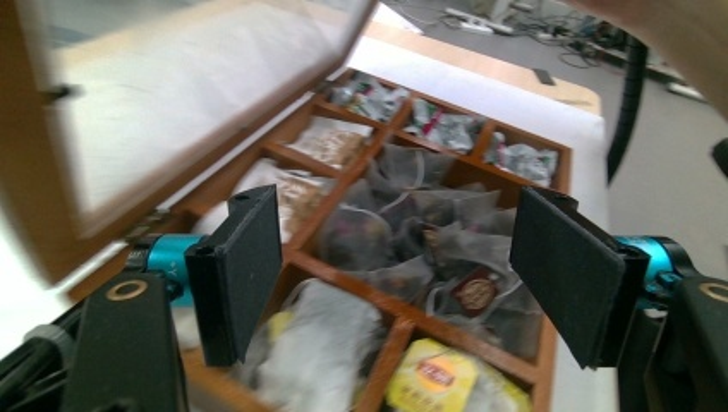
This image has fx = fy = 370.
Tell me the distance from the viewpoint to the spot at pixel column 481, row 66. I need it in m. The spot at pixel column 481, row 66 sits about 0.531 metres away.
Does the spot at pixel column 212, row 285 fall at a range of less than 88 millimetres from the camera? yep
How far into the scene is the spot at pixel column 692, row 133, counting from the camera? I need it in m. It's 2.035 metres away.
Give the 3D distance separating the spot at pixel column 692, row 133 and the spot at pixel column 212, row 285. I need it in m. I'd say 2.723 metres.
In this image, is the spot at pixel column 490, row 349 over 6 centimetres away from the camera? yep
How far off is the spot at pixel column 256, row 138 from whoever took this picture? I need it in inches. That's 9.3 inches.
